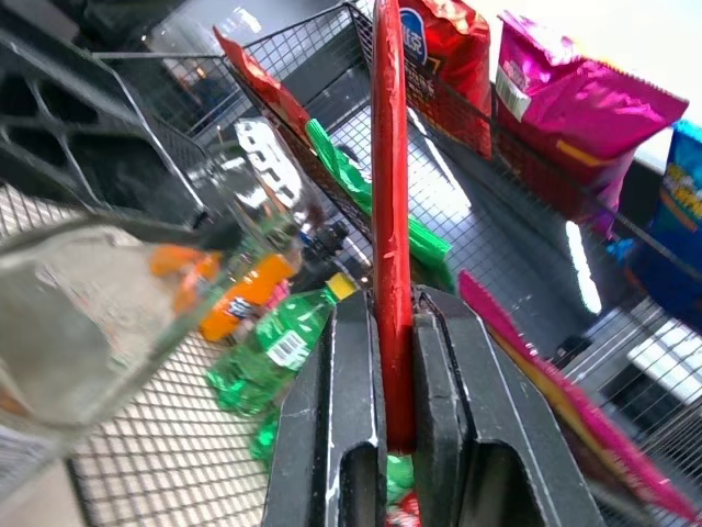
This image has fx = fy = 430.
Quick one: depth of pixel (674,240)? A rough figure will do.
Around 31 centimeters
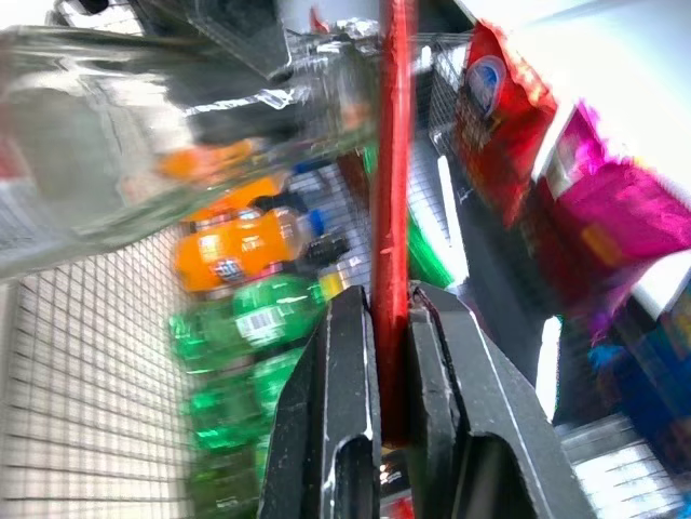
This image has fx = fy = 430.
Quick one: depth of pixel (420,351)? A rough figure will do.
Around 7 centimeters
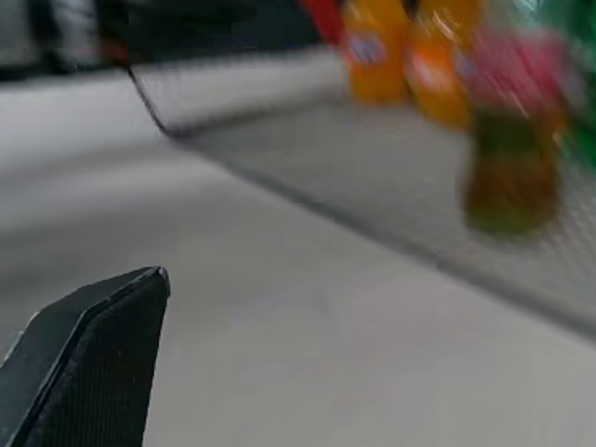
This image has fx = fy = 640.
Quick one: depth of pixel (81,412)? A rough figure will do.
Around 7 centimeters
